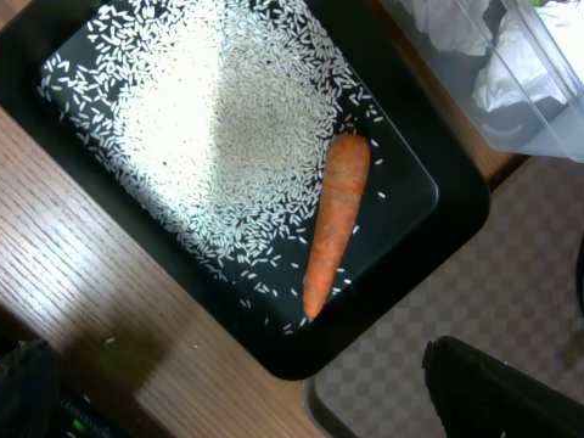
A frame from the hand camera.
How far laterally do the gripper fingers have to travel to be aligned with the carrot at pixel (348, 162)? Approximately 69mm to the right.
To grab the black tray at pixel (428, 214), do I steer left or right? Confirmed: right.
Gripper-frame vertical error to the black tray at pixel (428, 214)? It's 53mm down in the gripper's frame.
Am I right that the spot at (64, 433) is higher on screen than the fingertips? No.
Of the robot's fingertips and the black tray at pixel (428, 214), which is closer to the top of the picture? The black tray at pixel (428, 214) is closer to the top edge than the robot's fingertips.
